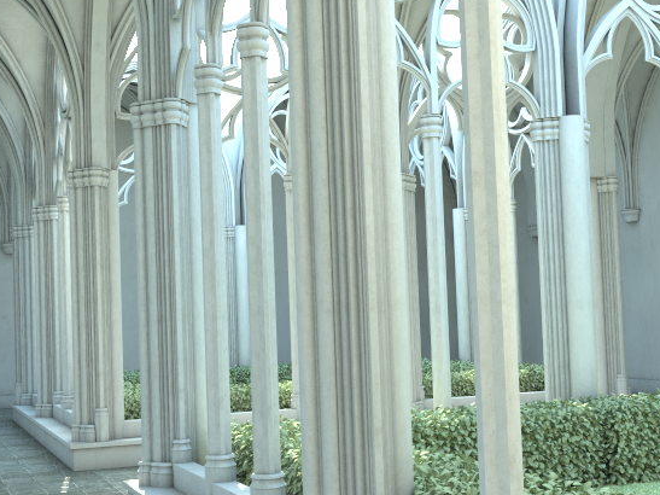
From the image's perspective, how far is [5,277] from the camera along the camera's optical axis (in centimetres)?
2652

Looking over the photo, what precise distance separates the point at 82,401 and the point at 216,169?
6645 mm

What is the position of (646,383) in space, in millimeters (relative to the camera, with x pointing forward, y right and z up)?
(23316, 6913, -2970)

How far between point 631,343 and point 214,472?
667 inches

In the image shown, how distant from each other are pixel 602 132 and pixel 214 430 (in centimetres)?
1104

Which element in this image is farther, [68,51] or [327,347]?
[68,51]

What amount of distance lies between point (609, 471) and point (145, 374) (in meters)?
4.86

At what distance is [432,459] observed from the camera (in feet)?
24.4

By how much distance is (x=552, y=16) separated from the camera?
39.8 ft

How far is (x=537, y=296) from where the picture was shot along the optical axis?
27474 mm

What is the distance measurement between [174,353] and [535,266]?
18.7m

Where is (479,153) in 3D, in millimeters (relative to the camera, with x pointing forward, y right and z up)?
(4667, 652, 407)

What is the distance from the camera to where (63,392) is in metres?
17.4

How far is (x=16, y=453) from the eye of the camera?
16497 mm

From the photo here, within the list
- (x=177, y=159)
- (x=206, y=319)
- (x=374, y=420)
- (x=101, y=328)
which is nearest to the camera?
(x=374, y=420)

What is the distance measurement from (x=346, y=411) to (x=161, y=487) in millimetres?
4689

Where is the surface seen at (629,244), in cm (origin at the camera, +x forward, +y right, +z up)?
(2394, 670, 7)

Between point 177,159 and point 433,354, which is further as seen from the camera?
point 433,354

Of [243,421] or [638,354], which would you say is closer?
[243,421]

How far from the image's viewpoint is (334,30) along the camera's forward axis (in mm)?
6084

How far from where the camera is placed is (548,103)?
12105 mm

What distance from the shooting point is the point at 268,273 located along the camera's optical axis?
7.75 meters

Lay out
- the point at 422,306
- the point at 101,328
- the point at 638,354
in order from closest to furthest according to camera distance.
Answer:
the point at 101,328
the point at 638,354
the point at 422,306
